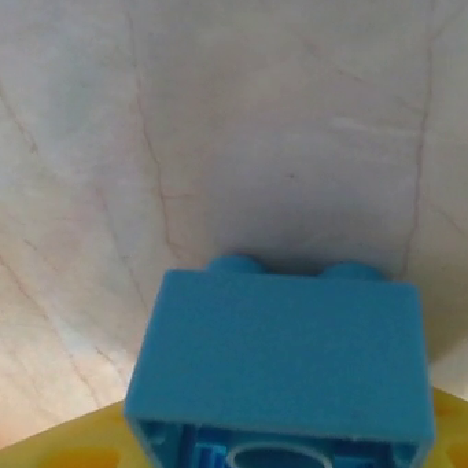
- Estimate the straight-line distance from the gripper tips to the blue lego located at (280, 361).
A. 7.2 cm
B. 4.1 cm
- B.
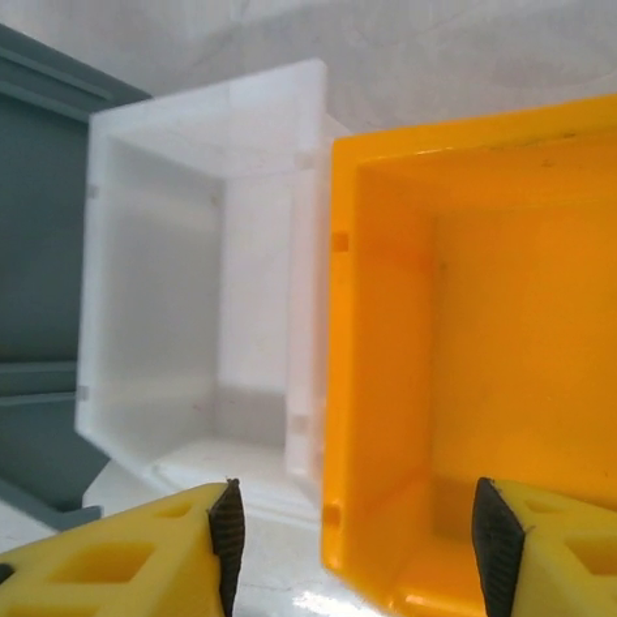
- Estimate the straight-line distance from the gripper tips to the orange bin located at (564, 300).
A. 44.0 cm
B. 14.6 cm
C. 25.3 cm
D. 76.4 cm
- B.
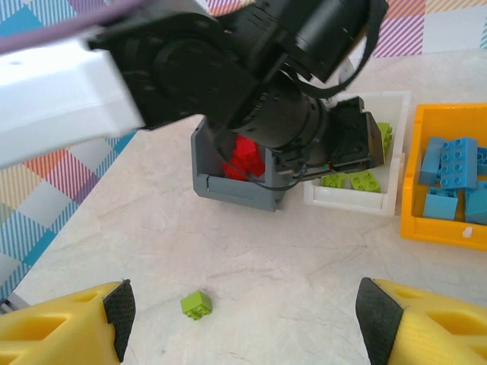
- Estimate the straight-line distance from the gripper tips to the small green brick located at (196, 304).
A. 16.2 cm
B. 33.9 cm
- B.
